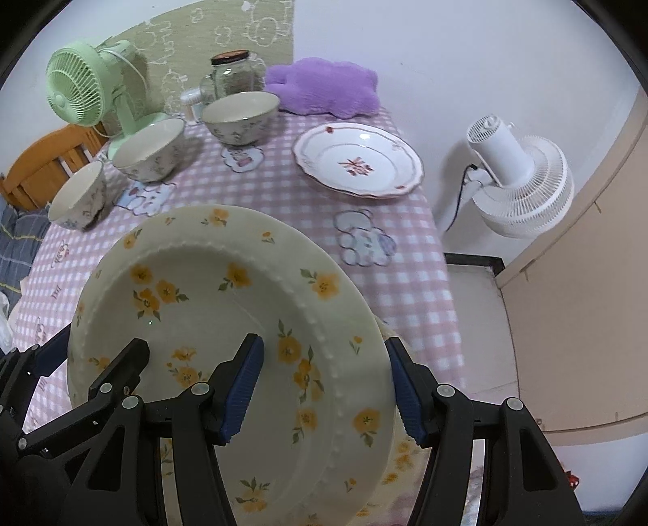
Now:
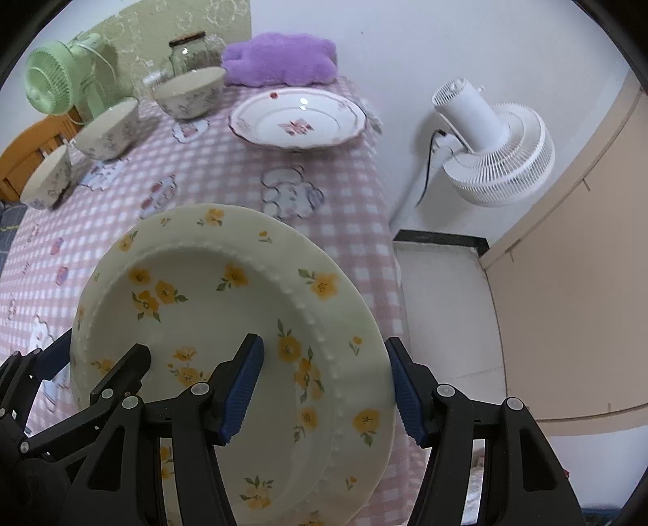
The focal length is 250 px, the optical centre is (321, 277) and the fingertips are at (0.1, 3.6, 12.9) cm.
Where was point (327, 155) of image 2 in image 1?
[392, 200]
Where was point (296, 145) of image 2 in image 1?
[368, 192]
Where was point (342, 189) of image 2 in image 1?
[408, 235]
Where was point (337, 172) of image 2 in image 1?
[401, 218]
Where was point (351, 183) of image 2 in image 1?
[414, 228]
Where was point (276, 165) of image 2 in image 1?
[344, 207]
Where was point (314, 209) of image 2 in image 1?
[389, 257]
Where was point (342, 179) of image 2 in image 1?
[407, 226]
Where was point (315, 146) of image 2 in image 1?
[386, 194]
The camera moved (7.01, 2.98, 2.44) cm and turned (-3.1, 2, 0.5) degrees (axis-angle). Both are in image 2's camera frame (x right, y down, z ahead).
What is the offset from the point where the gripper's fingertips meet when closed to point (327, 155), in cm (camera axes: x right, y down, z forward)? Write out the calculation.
Match in image 1: (392, 200)
Lens distortion: small
With the camera's turn undone = (392, 200) rotated by (3.1, -2, -0.5) degrees = (383, 185)
Parallax in x = 383 − 327 = 56 px
Pixels from centre = 383 − 321 = 62 px
Depth = (focal length × move right − pixels from centre × move ahead) ÷ parallax = (250 × 7.01 − 62 × 2.44) ÷ 56 = (1752.5 − 151.28) ÷ 56 = 1601.22 ÷ 56 = 28.6 cm
Right of the camera ≈ 0.7 cm
Down from the camera ≈ -15.3 cm
Offset = (right, down, depth) − fingertips = (0.7, -15.3, 28.6) − (0.1, 3.6, 12.9) = (0.6, -18.9, 15.7) cm
Between the fingers? no
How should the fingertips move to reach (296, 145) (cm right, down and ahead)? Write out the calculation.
Match in image 1: (368, 192)
Lens distortion: too large to triangulate
Depth by eye ≈ 24.0 cm
Right of the camera ≈ -2.7 cm
Down from the camera ≈ -14.2 cm
Offset = (right, down, depth) − fingertips = (-2.7, -14.2, 24.0) − (0.1, 3.6, 12.9) = (-2.8, -17.8, 11.1) cm
Between the fingers? no
